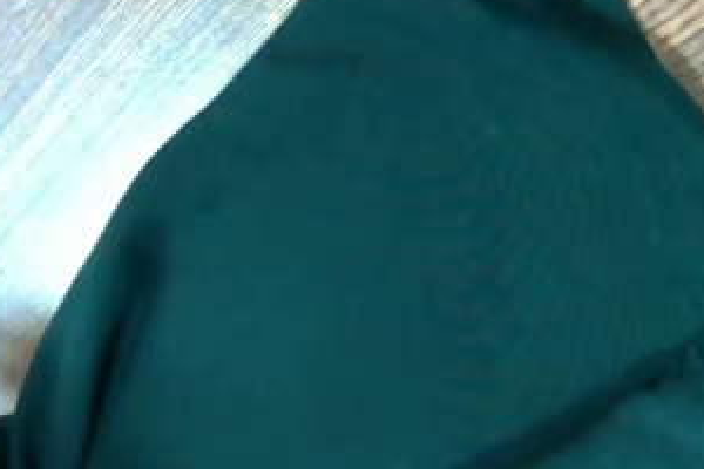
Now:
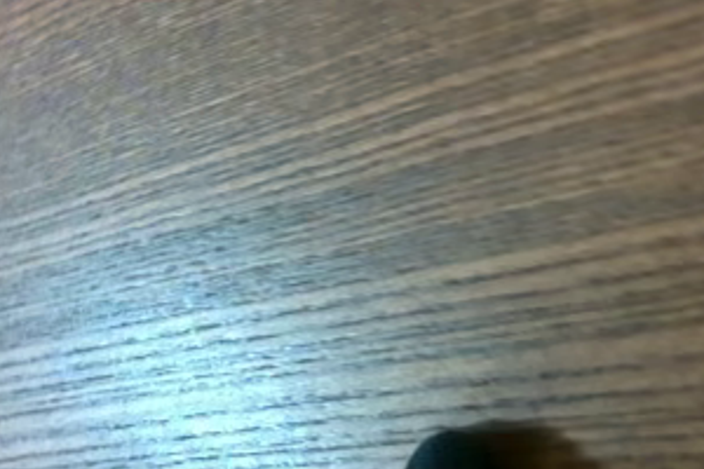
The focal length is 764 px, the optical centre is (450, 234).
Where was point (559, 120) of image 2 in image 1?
out of view
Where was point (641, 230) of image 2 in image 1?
out of view
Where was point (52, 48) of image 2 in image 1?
out of view
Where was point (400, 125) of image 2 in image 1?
out of view
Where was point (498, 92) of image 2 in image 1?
out of view
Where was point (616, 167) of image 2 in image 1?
out of view
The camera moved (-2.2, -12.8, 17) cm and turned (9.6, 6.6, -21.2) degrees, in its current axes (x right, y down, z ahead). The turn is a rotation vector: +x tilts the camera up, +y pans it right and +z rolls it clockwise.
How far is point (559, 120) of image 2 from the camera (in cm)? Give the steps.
Same point in image 1: out of view, so can't triangulate
Depth: about 10.2 cm
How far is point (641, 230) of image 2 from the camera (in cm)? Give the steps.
Same point in image 1: out of view, so can't triangulate
Depth: about 9.6 cm
